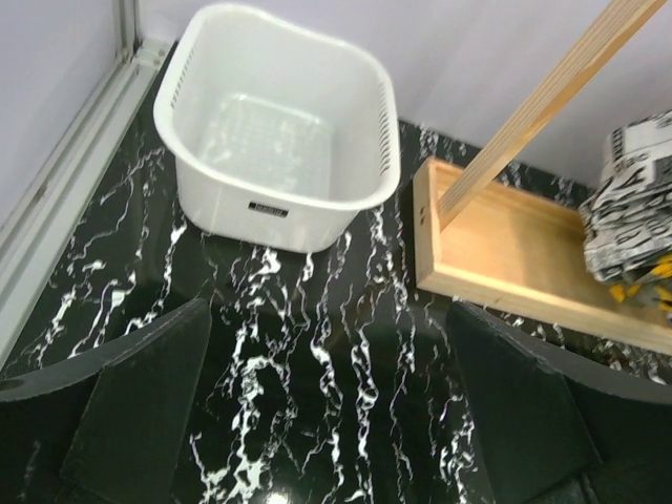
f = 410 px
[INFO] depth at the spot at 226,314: 49.6 cm.
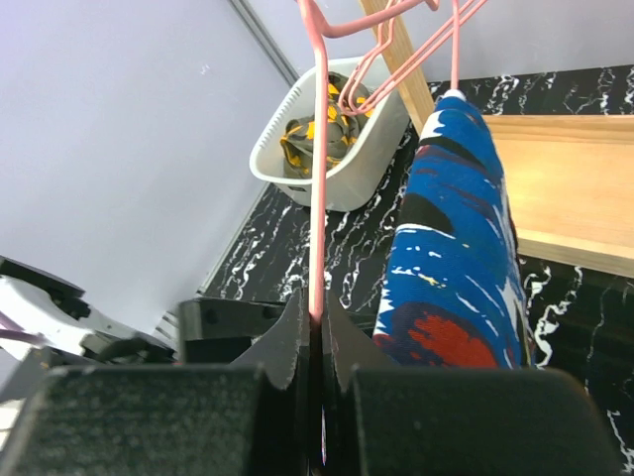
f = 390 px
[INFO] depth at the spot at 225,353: 20.5 cm.
